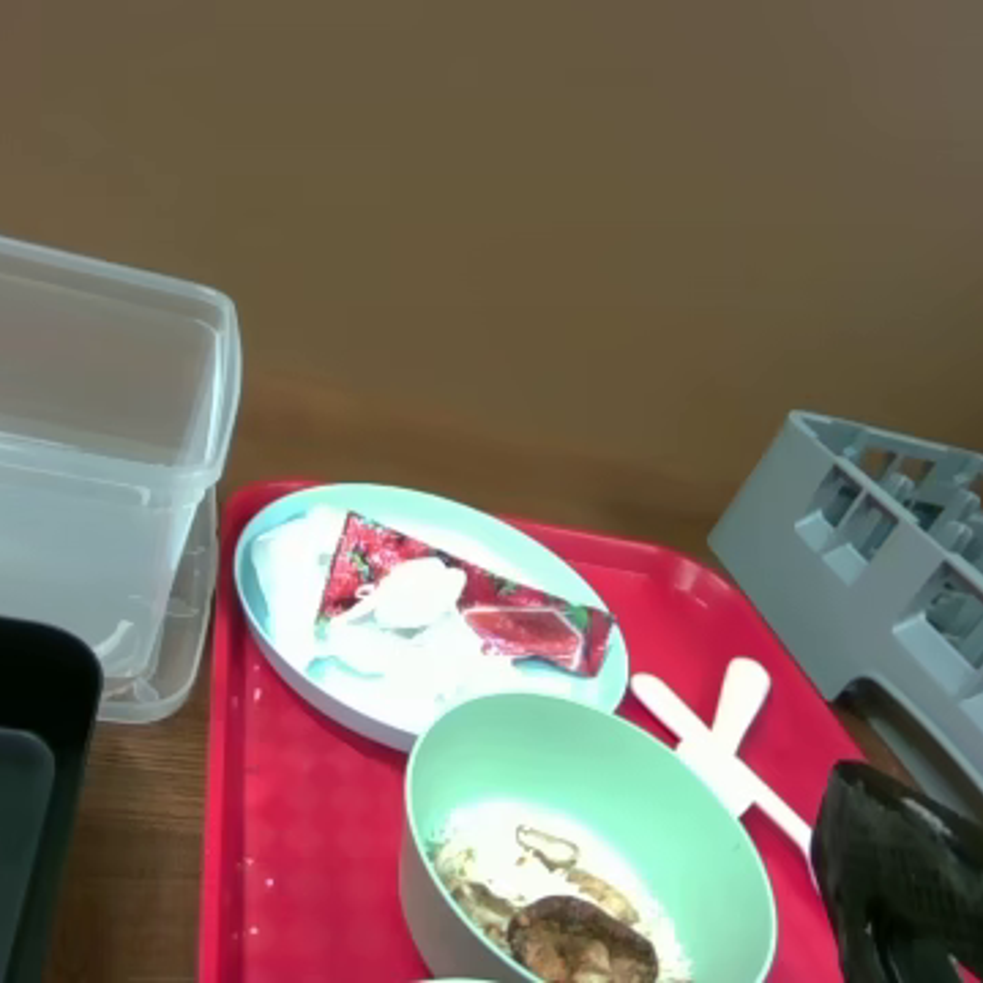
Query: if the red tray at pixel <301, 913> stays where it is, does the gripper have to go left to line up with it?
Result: Yes
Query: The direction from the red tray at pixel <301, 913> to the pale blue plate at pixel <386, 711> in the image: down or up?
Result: up
